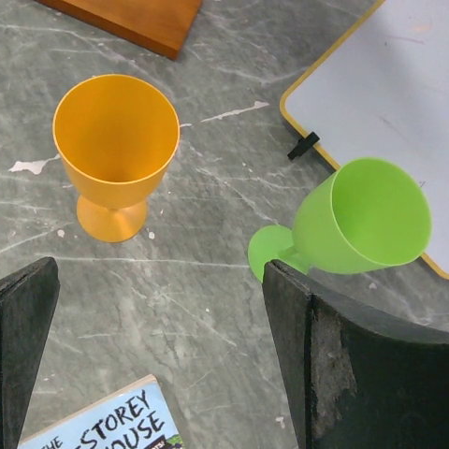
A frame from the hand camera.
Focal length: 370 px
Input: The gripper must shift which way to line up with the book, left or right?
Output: left
